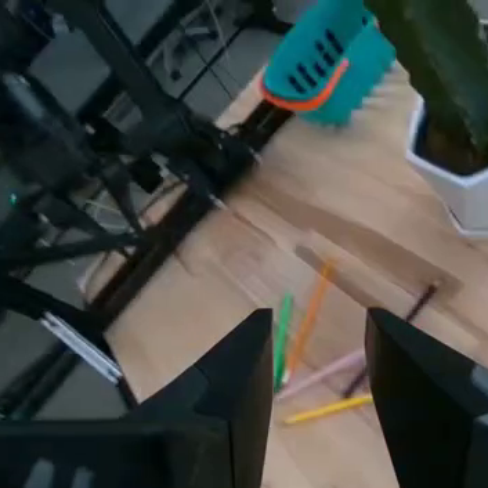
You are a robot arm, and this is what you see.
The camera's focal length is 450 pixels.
If you covered the half of the photo that doesn't show the yellow stick at pixel (x=358, y=400), which half would stay visible, right or left? Answer: Right
If this photo were printed mirror-reversed across a two-page spread, which page would the yellow stick at pixel (x=358, y=400) be on, left or right? Answer: Left
